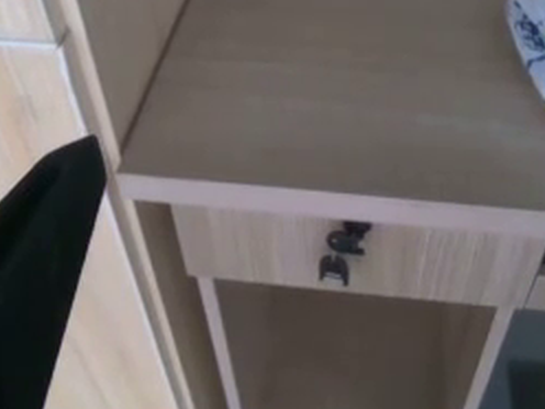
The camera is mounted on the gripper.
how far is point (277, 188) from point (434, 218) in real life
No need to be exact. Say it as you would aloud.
eleven centimetres
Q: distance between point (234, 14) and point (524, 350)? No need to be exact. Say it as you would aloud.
seventy-five centimetres
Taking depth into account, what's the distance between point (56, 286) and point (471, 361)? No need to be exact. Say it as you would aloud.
seventy centimetres
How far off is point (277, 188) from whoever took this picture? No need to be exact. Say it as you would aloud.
forty-nine centimetres
